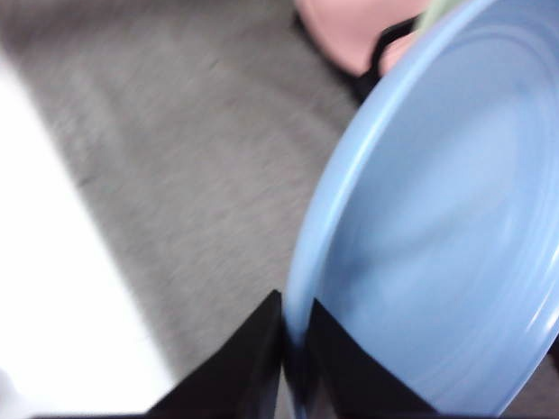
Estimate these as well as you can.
Find the blue plate. Give the pixel, then the depth in inches.
=> (444,225), 6.5 inches
